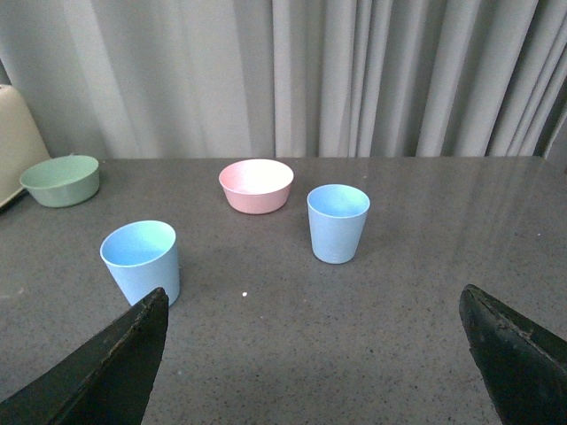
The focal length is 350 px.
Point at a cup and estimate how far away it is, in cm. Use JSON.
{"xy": [337, 207], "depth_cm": 47.5}
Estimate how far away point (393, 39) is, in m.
0.62
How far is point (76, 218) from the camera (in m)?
0.56
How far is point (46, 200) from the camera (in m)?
0.58
